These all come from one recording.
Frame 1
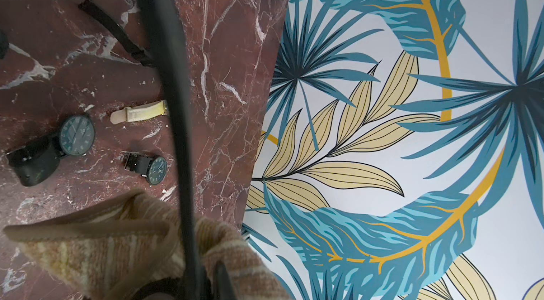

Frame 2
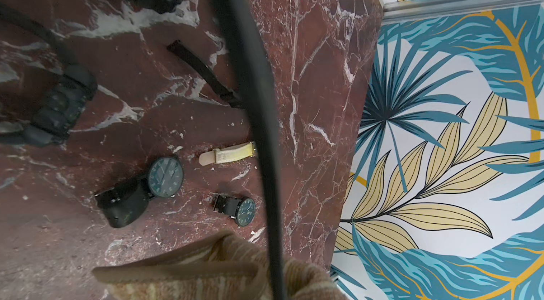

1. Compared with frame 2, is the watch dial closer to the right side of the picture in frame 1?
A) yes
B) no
B)
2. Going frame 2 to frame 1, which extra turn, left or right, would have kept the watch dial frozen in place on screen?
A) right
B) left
B)
